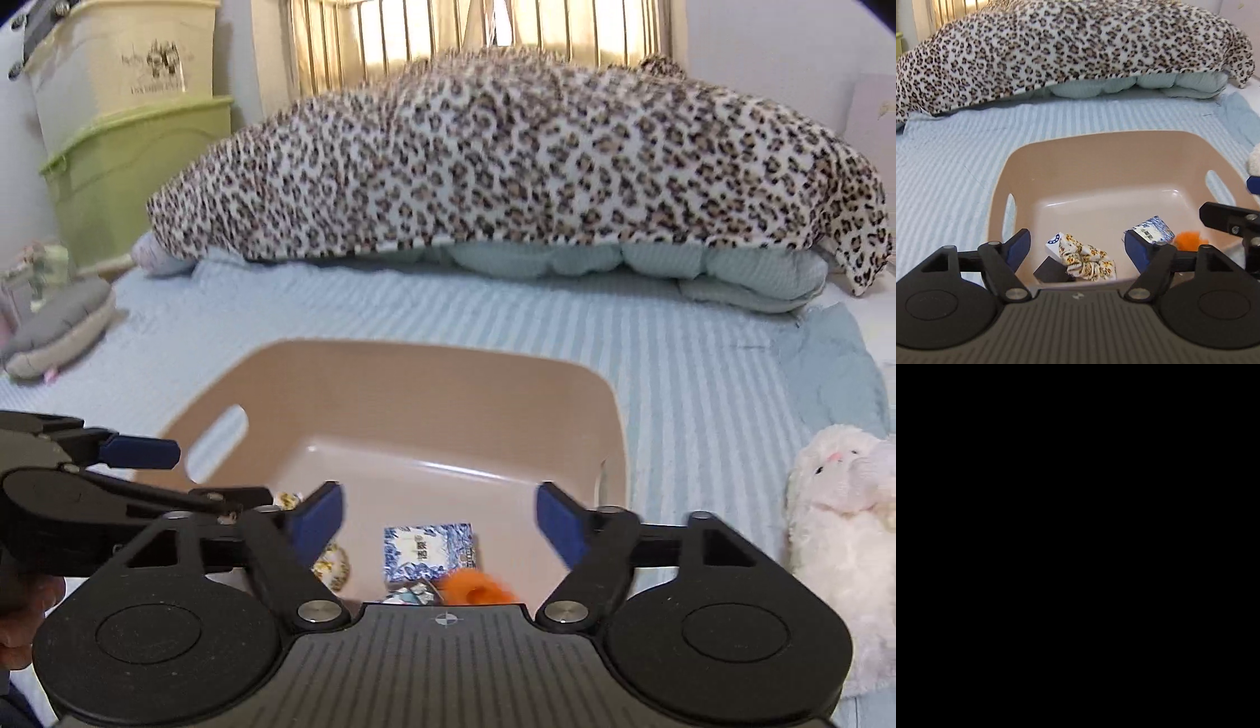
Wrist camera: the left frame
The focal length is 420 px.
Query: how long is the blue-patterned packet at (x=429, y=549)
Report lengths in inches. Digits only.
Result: 2.5
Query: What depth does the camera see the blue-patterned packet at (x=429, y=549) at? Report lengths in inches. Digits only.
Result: 11.0
